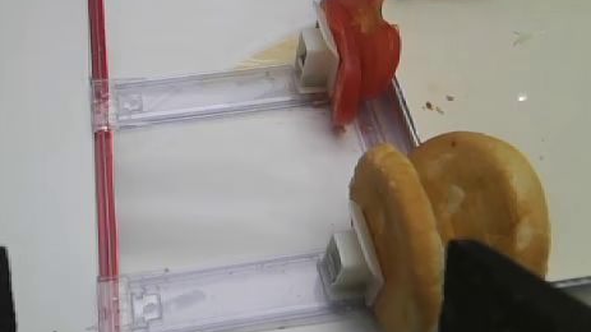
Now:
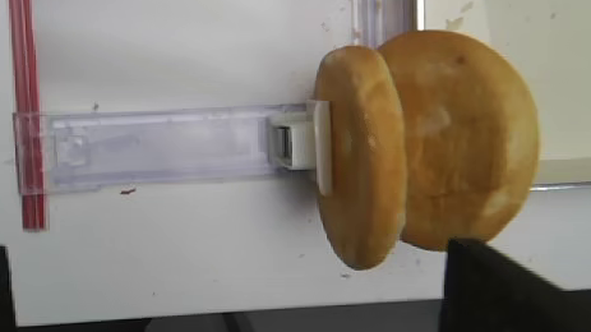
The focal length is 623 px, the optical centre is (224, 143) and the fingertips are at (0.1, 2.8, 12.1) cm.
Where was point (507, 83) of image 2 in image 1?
[493, 142]
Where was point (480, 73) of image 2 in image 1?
[470, 143]
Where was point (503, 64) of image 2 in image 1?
[486, 136]
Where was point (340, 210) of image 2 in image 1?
[392, 288]
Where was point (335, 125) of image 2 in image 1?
[370, 221]
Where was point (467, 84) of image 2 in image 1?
[464, 156]
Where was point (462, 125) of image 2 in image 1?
[473, 190]
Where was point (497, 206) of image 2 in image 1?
[526, 238]
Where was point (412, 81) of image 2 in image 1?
[426, 178]
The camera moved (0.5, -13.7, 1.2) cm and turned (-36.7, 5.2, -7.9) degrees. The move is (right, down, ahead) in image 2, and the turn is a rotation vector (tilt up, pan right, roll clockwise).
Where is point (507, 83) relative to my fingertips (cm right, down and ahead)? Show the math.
In image 1: (493, 142)
Lens distortion: small
Without the rotation = (493, 142) rotated by (36.7, -5.2, 7.9) degrees = (505, -266)
Disparity in y = -266 − 83 = -349 px
Pixels from centre = -266 − 143 = -409 px
Depth = (focal length × move down − pixels from centre × move ahead) / disparity = (623 × (-13.7) − (-409) × 1.2) / (-349) = (-8535.1 − (-490.8)) / (-349) = -8044.3 / (-349) = 23.0 cm
Right of the camera = (x − centre x) × depth / focal length = (507 − 224) × 23.0 / 623 = 10.4 cm
Down from the camera = (y − centre y) × depth / focal length = (83 − 143) × 23.0 / 623 = -2.2 cm
Offset = (right, down, depth) − fingertips = (10.4, -2.2, 23.0) − (0.1, 2.8, 12.1) = (10.3, -5.0, 10.9) cm
Is that point where the fingertips would close? no
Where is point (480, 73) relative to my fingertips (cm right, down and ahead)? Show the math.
In image 1: (470, 143)
Lens distortion: small
Without the rotation = (470, 143) rotated by (36.7, -5.2, 7.9) degrees = (480, -269)
Disparity in y = -269 − 73 = -342 px
Pixels from centre = -269 − 143 = -412 px
Depth = (focal length × move down − pixels from centre × move ahead) / disparity = (623 × (-13.7) − (-412) × 1.2) / (-342) = (-8535.1 − (-494.4)) / (-342) = -8040.7 / (-342) = 23.5 cm
Right of the camera = (x − centre x) × depth / focal length = (480 − 224) × 23.5 / 623 = 9.7 cm
Down from the camera = (y − centre y) × depth / focal length = (73 − 143) × 23.5 / 623 = -2.6 cm
Offset = (right, down, depth) − fingertips = (9.7, -2.6, 23.5) − (0.1, 2.8, 12.1) = (9.6, -5.4, 11.4) cm
Is that point where the fingertips would close? no
